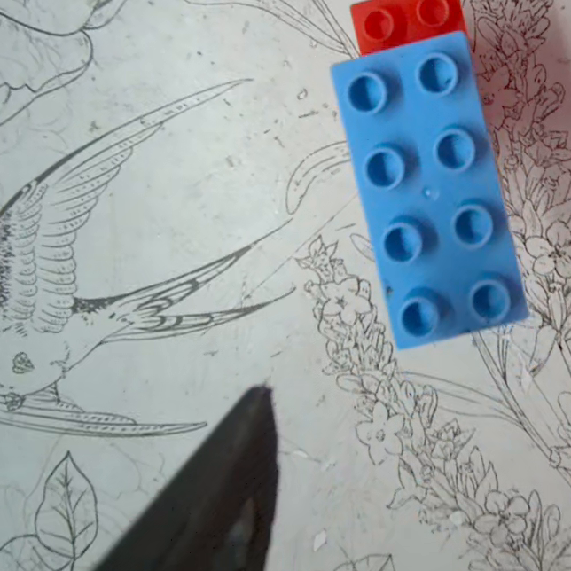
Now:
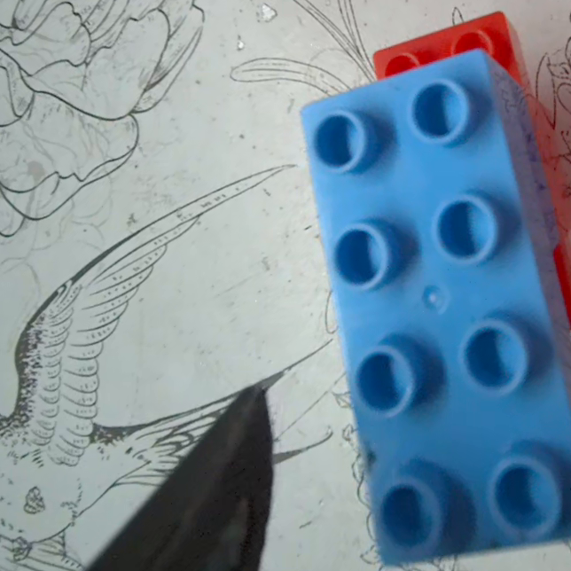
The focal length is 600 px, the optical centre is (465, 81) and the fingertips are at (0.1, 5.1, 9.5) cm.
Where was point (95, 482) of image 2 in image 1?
[81, 343]
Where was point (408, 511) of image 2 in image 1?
[416, 316]
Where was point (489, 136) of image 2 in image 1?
[468, 91]
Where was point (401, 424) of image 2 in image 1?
[411, 268]
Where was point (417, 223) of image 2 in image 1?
[418, 146]
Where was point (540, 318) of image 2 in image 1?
[499, 204]
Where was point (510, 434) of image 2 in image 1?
[480, 268]
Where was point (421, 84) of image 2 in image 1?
[424, 57]
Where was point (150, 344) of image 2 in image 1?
[123, 230]
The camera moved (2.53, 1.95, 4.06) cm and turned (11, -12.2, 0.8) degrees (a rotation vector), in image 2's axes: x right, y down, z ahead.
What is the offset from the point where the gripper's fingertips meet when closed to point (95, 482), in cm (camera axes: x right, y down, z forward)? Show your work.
In image 1: (81, 343)
Lens distortion: small
Without the rotation = (81, 343) rotated by (-11, 12.2, -0.8) degrees = (217, 460)
Disparity in x = 217 - 95 = 122 px
Pixels from centre = 217 - 465 = -248 px
Depth = (focal length × move right - pixels from centre × move ahead) / disparity = (600 × 2.53 - (-248) × 4.06) / 122 = (1518 - (-1006.88)) / 122 = 2524.88 / 122 = 20.7 cm
Right of the camera ≈ -12.8 cm
Down from the camera ≈ 12.9 cm
Offset = (right, down, depth) - fingertips = (-12.8, 12.9, 20.7) - (0.1, 5.1, 9.5) = (-12.9, 7.8, 11.2) cm
Is that point where the fingertips would close? no
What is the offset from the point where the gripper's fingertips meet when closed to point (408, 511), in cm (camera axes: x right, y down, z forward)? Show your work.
In image 1: (416, 316)
Lens distortion: small
Without the rotation = (416, 316) rotated by (-11, 12.2, -0.8) degrees = (551, 464)
Disparity in x = 551 - 408 = 143 px
Pixels from centre = 551 - 465 = 86 px
Depth = (focal length × move right - pixels from centre × move ahead) / disparity = (600 × 2.53 - 86 × 4.06) / 143 = (1518 - 349.16) / 143 = 1168.84 / 143 = 8.2 cm
Right of the camera ≈ -0.8 cm
Down from the camera ≈ 5.5 cm
Offset = (right, down, depth) - fingertips = (-0.8, 5.5, 8.2) - (0.1, 5.1, 9.5) = (-0.9, 0.4, -1.3) cm
Is that point where the fingertips would close? yes
